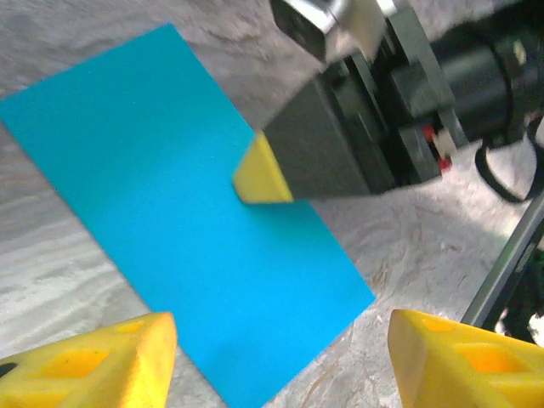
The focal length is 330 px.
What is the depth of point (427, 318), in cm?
8.2
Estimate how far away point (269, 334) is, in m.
0.182
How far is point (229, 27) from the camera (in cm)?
22.6
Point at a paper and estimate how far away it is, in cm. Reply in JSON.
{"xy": [134, 135], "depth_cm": 17.4}
